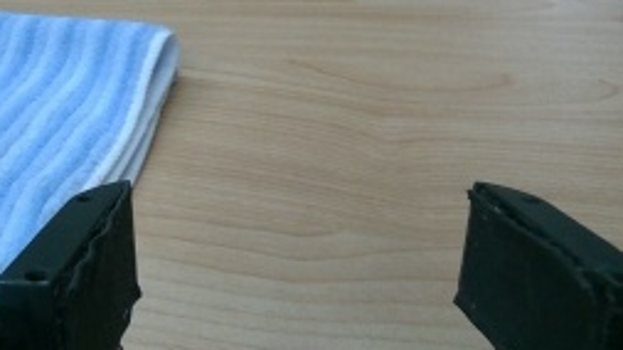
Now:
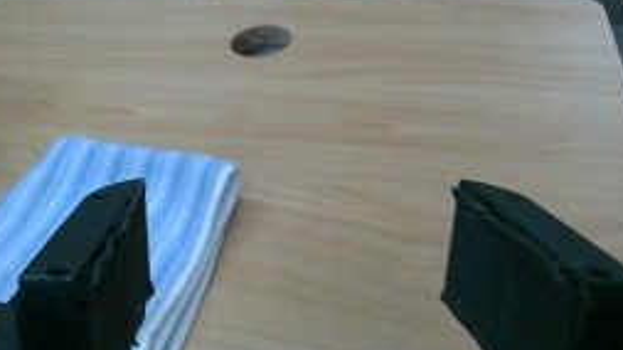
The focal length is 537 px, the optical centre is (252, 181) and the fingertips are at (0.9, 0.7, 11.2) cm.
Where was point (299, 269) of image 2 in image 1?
[250, 147]
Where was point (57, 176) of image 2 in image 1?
out of view
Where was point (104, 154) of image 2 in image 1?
[13, 26]
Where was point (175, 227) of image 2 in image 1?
[100, 104]
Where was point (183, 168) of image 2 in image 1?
[109, 38]
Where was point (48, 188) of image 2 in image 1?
out of view
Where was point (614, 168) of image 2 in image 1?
[603, 33]
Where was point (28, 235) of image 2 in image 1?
out of view
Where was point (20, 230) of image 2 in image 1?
out of view
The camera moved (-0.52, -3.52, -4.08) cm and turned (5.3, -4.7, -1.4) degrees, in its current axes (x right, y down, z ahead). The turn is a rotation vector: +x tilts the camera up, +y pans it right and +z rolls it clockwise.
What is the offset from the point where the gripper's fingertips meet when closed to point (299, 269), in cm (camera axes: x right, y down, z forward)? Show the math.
Match in image 1: (250, 147)
Lens distortion: small
Corrected for the turn = (250, 147) rotated by (-5.3, 4.7, 1.4) degrees = (294, 197)
Parallax in y = 197 − 269 = -72 px
Pixels from centre = 197 − 181 = 16 px
Depth = (focal length × move down − pixels from centre × move ahead) / parallax = (537 × (-3.52) − 16 × (-4.08)) / (-72) = (-1890.24 − (-65.28)) / (-72) = -1824.96 / (-72) = 25.3 cm
Right of the camera = (x − centre x) × depth / focal length = (299 − 252) × 25.3 / 537 = 2.2 cm
Down from the camera = (y − centre y) × depth / focal length = (269 − 181) × 25.3 / 537 = 4.1 cm
From the fingertips = (right, down, depth) − fingertips = (2.2, 4.1, 25.3) − (0.9, 0.7, 11.2) = (1.3, 3.4, 14.1) cm
If I closed now, would that point be between the fingertips? no
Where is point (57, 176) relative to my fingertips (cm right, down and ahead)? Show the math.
Match in image 1: out of view, so can't triangulate
Depth ≈ 29.8 cm
Right of the camera = (x − centre x) × depth / focal length = (57 − 252) × 29.8 / 537 = -10.8 cm
Down from the camera = (y − centre y) × depth / focal length = (176 − 181) × 29.8 / 537 = -0.3 cm
From the fingertips = (right, down, depth) − fingertips = (-10.8, -0.3, 29.8) − (0.9, 0.7, 11.2) = (-11.7, -1.0, 18.6) cm
If I closed now, would that point be between the fingertips? no
